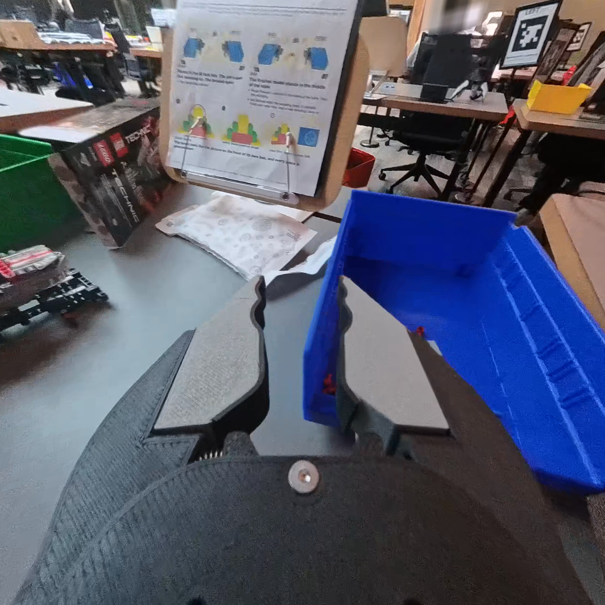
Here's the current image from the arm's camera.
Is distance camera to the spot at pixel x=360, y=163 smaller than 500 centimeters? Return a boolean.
true
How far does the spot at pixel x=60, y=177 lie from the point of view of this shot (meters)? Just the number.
0.333
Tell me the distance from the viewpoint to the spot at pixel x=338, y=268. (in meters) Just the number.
0.283
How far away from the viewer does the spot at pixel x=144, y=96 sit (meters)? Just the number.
4.540
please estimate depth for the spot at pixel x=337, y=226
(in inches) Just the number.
19.1
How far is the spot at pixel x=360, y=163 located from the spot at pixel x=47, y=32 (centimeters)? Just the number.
307.9
